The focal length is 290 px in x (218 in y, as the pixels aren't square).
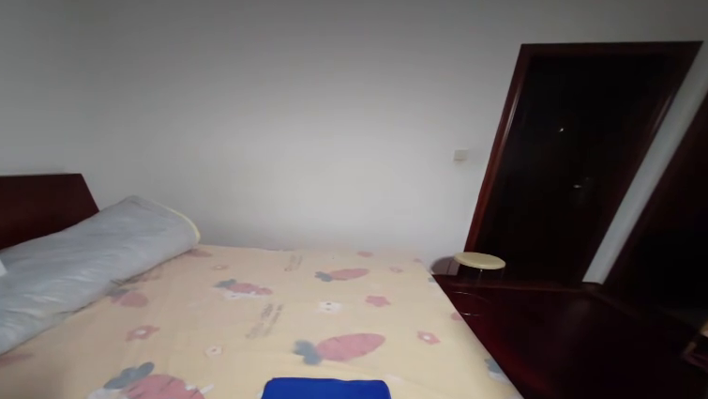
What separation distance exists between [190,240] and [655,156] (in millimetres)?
3133

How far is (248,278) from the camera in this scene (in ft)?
4.109

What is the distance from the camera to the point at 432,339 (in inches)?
33.99

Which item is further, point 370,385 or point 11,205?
point 11,205

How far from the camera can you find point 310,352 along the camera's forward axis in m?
0.741

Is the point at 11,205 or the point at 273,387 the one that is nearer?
the point at 273,387

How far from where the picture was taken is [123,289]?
1.075 meters

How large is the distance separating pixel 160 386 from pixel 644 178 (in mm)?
3219

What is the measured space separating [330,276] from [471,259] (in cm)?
109.6

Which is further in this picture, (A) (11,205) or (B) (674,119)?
(B) (674,119)

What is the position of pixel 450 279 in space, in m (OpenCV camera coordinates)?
(0.807, 0.899, 2.456)

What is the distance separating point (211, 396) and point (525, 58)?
98.04 inches

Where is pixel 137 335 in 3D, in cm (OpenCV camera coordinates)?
(-69.5, 57.2, 76.8)

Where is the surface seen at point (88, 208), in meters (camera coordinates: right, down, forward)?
(-1.566, 0.054, 1.554)

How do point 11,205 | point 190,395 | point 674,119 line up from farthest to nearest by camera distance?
point 674,119 > point 11,205 > point 190,395

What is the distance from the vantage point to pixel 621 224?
8.526 ft

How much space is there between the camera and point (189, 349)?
0.715 m

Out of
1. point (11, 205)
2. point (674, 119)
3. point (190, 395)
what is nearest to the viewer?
point (190, 395)

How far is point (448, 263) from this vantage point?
2.108 meters

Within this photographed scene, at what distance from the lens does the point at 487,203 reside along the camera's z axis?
220.9 cm

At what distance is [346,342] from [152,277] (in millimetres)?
1044

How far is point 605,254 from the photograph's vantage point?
2.698m

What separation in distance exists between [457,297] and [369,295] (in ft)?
4.427
